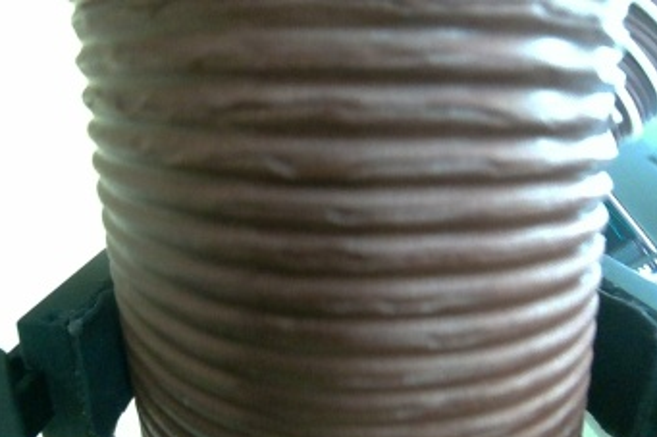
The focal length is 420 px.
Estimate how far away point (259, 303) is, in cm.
5.1
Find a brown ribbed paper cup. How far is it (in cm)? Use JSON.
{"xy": [357, 147], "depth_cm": 4.5}
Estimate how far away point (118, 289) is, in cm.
6.6
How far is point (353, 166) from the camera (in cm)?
4.6
